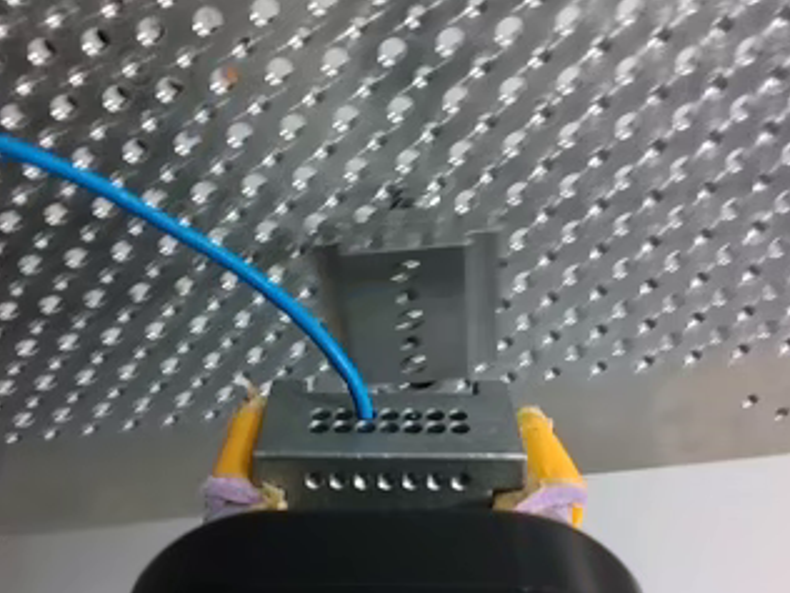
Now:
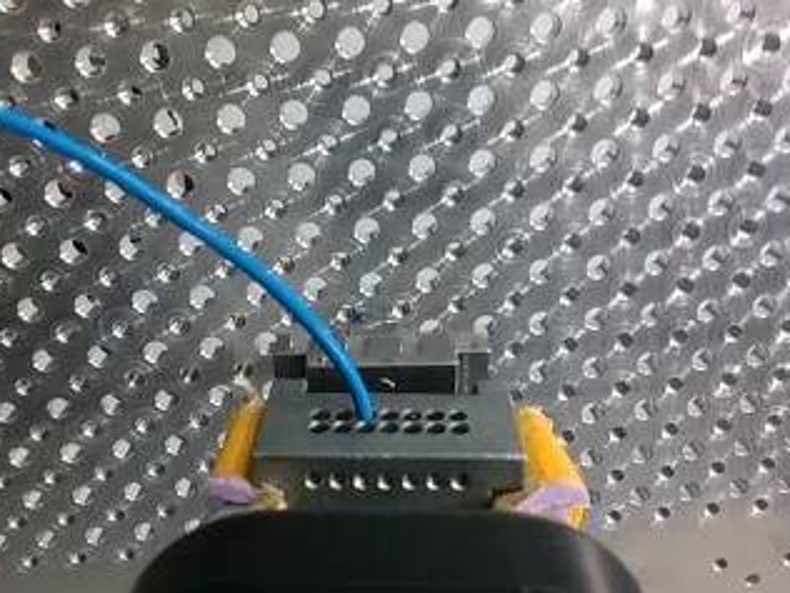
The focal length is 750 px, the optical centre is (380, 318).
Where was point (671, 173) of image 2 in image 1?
[698, 27]
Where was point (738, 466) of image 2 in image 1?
[768, 309]
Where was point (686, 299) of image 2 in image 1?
[715, 149]
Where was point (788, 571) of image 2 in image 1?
out of view
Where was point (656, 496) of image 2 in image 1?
[687, 341]
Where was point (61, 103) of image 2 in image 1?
[105, 9]
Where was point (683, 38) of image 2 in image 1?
out of view
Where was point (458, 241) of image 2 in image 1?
[490, 111]
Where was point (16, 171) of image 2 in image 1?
[73, 78]
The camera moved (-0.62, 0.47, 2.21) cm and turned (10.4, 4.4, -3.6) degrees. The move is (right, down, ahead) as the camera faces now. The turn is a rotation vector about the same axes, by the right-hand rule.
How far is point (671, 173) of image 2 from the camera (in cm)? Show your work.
In image 1: (698, 27)
Lens distortion: small
With the camera's turn undone = (698, 27) rotated by (-10.4, -4.4, 3.6) degrees = (631, 198)
Disparity in x = 631 - 671 = -40 px
Pixels from centre = 631 - 380 = 251 px
Depth = (focal length · move right - pixels from centre · move ahead) / disparity = (750 · (-0.62) - 251 · 2.21) / (-40) = (-465 - 554.71) / (-40) = -1019.71 / (-40) = 25.5 cm
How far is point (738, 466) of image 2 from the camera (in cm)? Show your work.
In image 1: (768, 309)
Lens distortion: small
With the camera's turn undone = (768, 309) rotated by (-10.4, -4.4, 3.6) degrees = (699, 467)
Disparity in x = 699 - 738 = -39 px
Pixels from centre = 699 - 380 = 319 px
Depth = (focal length · move right - pixels from centre · move ahead) / disparity = (750 · (-0.62) - 319 · 2.21) / (-39) = (-465 - 704.99) / (-39) = -1169.99 / (-39) = 30.0 cm
